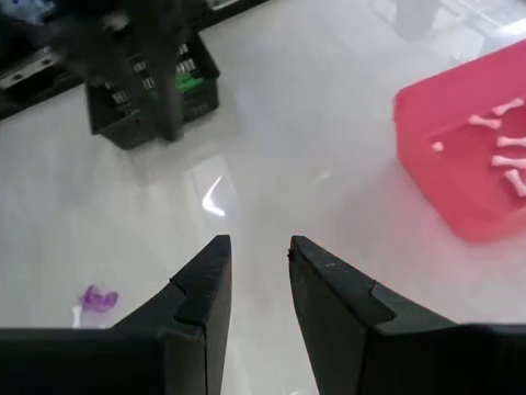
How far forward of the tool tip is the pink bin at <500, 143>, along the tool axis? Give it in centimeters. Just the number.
20.5
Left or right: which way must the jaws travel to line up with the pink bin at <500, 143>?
right
